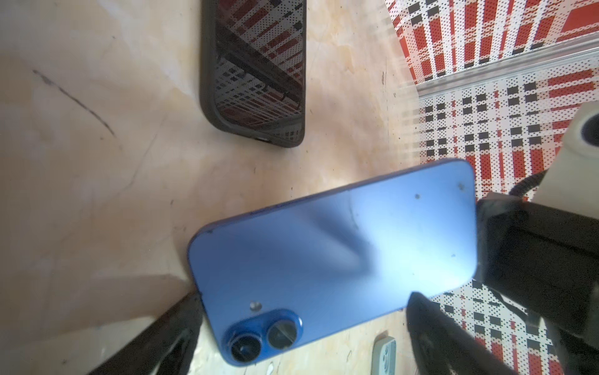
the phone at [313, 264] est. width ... 72 mm.
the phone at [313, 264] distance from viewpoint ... 103 mm.
